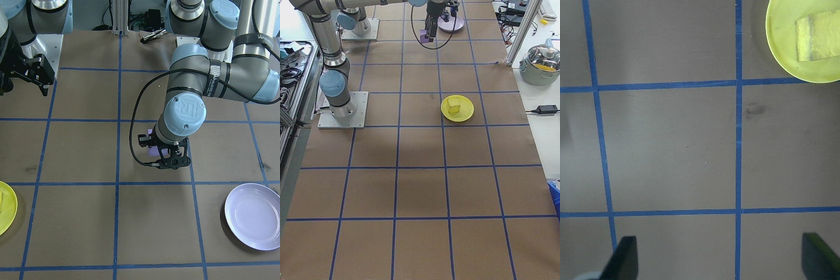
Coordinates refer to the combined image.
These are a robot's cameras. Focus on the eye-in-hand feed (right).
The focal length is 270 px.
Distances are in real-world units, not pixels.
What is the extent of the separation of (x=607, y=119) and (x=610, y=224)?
0.690 ft

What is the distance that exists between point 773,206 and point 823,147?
5.59 inches

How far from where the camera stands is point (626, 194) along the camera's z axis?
510 millimetres

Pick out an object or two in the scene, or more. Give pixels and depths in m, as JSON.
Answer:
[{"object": "yellow plate", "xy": [783, 55], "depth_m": 0.437}]

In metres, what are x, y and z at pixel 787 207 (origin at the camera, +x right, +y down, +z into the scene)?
(0.165, 0.128, 0.511)

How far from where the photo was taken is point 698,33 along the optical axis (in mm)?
434

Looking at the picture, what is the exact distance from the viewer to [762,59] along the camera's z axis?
0.442 meters

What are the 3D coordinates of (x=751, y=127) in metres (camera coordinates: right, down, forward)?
(0.089, -0.021, 0.472)

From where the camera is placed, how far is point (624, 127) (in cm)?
47.6

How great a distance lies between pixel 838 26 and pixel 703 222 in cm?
39.5

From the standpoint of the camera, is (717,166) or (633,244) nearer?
(633,244)

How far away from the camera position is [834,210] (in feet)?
1.676

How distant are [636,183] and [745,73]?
27.9 cm

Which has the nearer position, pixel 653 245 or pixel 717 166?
pixel 717 166

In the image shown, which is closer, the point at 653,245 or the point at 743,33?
the point at 743,33

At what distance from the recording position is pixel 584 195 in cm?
51.2

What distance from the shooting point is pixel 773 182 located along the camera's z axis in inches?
19.60

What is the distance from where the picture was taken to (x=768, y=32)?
418 millimetres
